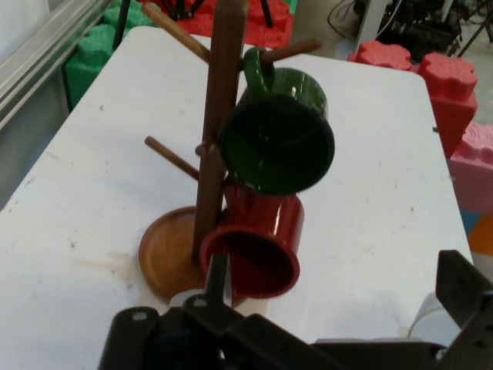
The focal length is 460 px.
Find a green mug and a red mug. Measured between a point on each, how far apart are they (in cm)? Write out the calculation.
Green mug: pixel (276, 138), depth ≈ 43.8 cm
Red mug: pixel (257, 230), depth ≈ 42.1 cm
Offset across the image ≈ 8.8 cm
Depth offset = 43.8 - 42.1 = 1.7 cm
Distance = √(offset across the image² + depth offset²) = √(8.8² + 1.7²) = 9.0 cm
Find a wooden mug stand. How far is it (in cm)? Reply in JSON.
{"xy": [172, 240], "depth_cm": 55.0}
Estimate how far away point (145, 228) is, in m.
0.580
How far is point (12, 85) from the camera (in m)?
0.806
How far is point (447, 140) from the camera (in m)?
1.124
